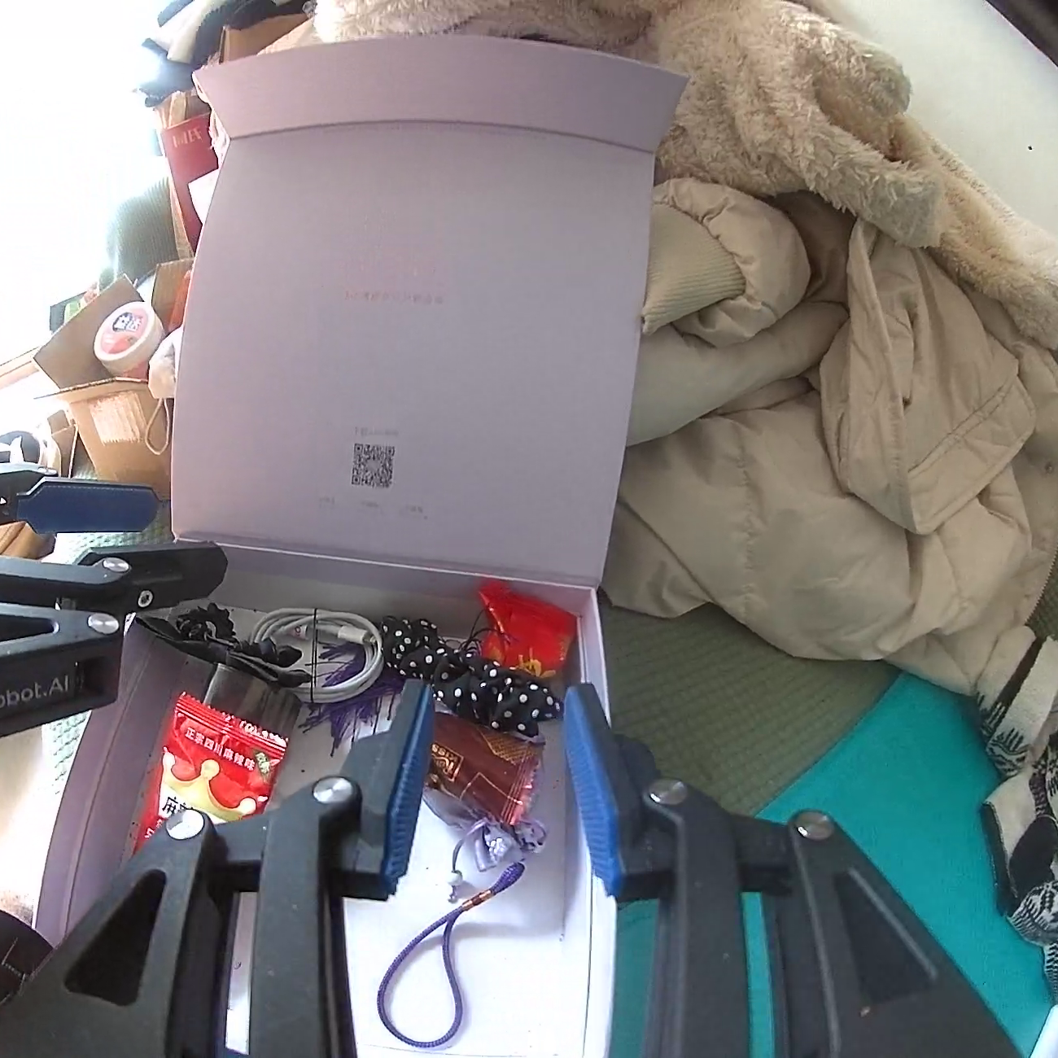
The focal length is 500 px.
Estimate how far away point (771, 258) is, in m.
0.192
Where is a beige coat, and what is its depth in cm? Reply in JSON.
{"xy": [867, 424], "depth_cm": 21.6}
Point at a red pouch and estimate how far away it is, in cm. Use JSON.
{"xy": [526, 637], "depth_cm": 23.7}
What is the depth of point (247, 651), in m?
0.219
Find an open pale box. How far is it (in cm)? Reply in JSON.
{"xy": [594, 652], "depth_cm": 22.6}
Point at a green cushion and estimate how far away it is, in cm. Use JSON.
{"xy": [706, 709], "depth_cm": 27.0}
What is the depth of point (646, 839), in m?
0.067
